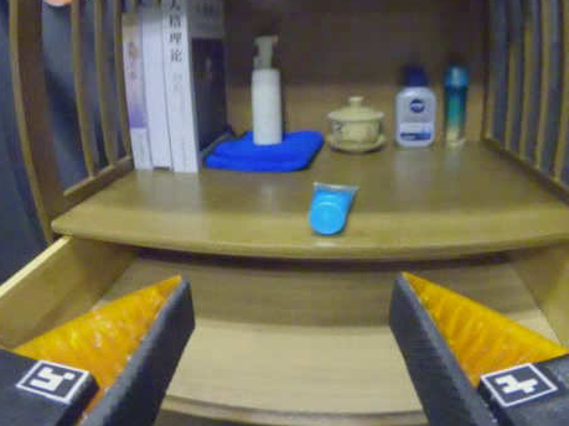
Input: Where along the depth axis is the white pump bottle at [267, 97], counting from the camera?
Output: 0.571 metres
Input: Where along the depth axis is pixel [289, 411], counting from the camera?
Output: 0.285 metres
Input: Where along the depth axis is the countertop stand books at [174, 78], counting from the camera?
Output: 0.461 metres
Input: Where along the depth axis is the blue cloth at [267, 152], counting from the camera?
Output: 0.524 metres
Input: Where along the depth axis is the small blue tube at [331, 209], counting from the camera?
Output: 0.338 metres
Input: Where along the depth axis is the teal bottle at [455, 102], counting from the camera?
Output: 0.566 metres
